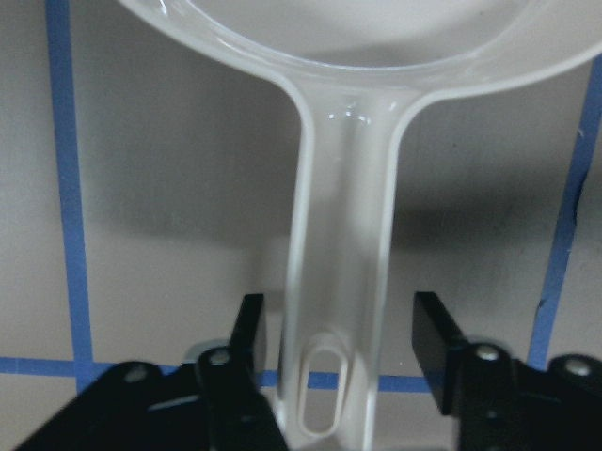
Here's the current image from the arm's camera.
What's the camera-distance offset of the point at (559, 272) beyond the point at (492, 433)? (Unit: centimeters)
=> 13.3 cm
What's the camera-distance offset of the point at (406, 396) beyond the point at (156, 427)? (Unit: centimeters)
=> 13.4 cm
What's the camera-distance offset of the point at (85, 197) beyond the point at (569, 365)? (Unit: centimeters)
=> 10.1 cm
